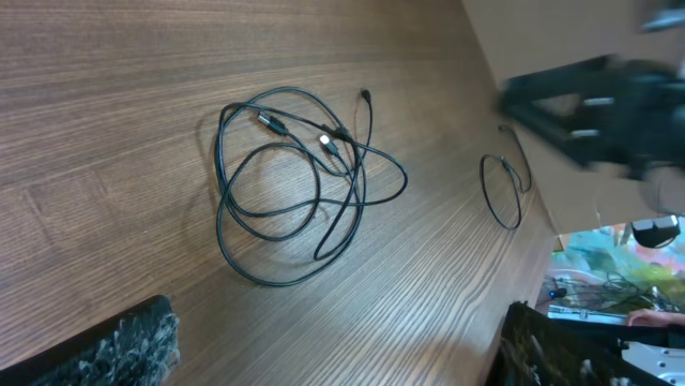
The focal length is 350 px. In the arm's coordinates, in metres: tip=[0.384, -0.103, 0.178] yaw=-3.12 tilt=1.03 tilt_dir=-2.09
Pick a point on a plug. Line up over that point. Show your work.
Plug: at (272, 122)
Where the gripper would land: (151, 322)
Offset right in the image ≈ 0.075 m
Offset up in the image ≈ 0.189 m
Image right, in the arm's axes = (cos(yaw), sin(yaw)) = (cos(-3.12), sin(-3.12)) = (-1.000, -0.022)
Image up, in the arm's axes = (-sin(yaw), cos(yaw)) = (0.022, -1.000)
Move = offset right × image right + offset up × image up = 0.075 × (-1.000, -0.022) + 0.189 × (0.022, -1.000) = (-0.071, -0.191) m
Goal = tip + move = (0.384, -0.103) + (-0.071, -0.191) = (0.313, -0.294) m
Distance to move = √((-0.071)² + (-0.191)²) = 0.204 m
Lined up before the move (within 0.02 m)? 0.204 ≥ 0.02, so no
